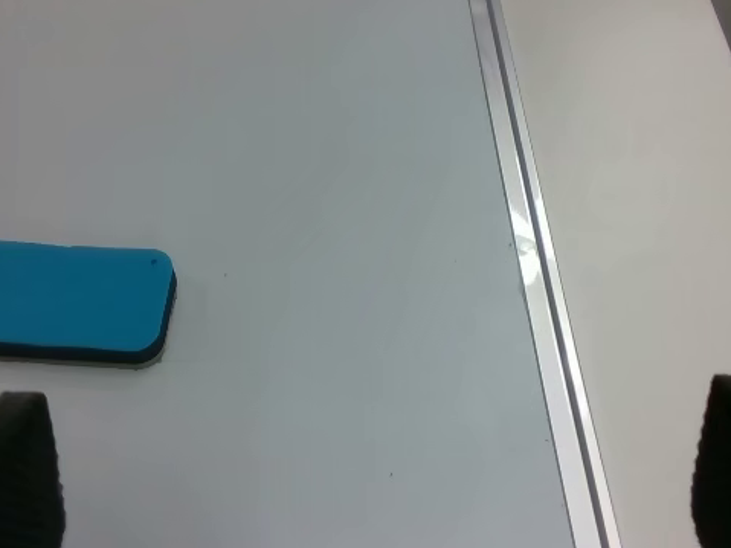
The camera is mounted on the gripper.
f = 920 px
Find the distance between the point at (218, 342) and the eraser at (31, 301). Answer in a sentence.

The segment joining the point at (218, 342) and the eraser at (31, 301) has a length of 7.8 cm.

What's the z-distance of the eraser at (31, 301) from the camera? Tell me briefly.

The depth of the eraser at (31, 301) is 37.7 cm.

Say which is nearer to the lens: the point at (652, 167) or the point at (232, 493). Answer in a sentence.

Between the point at (652, 167) and the point at (232, 493), the lens is nearest to the point at (232, 493).

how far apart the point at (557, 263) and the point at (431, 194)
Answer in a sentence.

Measured in 3D, the distance from the point at (557, 263) to the point at (431, 194) is 6.7 cm.

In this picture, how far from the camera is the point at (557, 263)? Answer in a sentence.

Judging by eye, the point at (557, 263) is 42.6 cm from the camera.

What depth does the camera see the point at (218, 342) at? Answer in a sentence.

Relative to the camera, the point at (218, 342) sits at a depth of 38.3 cm.

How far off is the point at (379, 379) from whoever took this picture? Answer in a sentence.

Seen from the camera, the point at (379, 379) lies at a depth of 37.9 cm.

